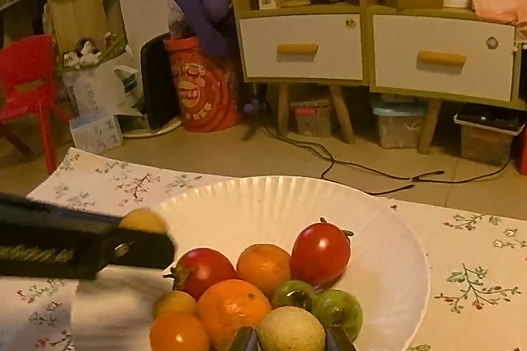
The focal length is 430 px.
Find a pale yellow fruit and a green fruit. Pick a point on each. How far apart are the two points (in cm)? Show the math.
Pale yellow fruit: at (292, 335), depth ~ 13.7 cm
Green fruit: at (337, 307), depth ~ 20.3 cm
Gap across the image ~ 2.2 cm
Depth gap = 20.3 - 13.7 = 6.6 cm
Distance = sqrt(gap across the image**2 + depth gap**2) = sqrt(2.2**2 + 6.6**2) = 7.0 cm
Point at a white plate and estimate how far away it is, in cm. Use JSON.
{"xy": [235, 214], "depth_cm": 31.6}
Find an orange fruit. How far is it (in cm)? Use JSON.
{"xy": [232, 304], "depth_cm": 22.3}
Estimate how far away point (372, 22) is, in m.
0.967
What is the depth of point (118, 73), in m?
1.486
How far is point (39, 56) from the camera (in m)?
1.373
